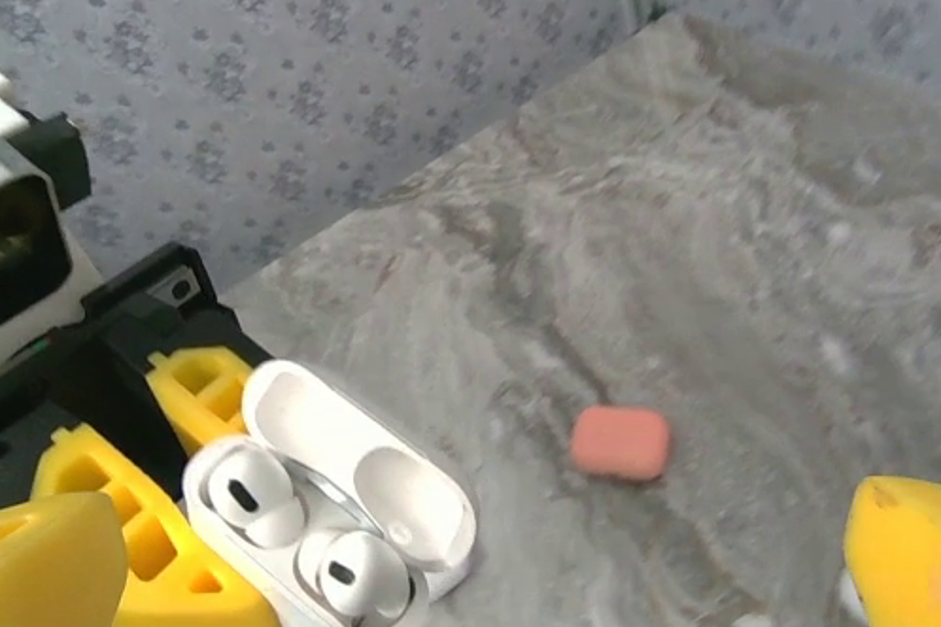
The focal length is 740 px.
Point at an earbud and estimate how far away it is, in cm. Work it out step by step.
Location: (250, 490)
Opposite edges: (222, 461), (298, 537)
Size in the image = sqrt((298 - 222)^2 + (537 - 461)^2) = 107 px
True size: about 2.2 cm
Distance = focal length * true size / size in the image = 740 * 2.2 / 107 = 15.2 cm
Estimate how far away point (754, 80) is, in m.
0.700
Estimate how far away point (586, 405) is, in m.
0.498
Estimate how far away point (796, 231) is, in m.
0.549
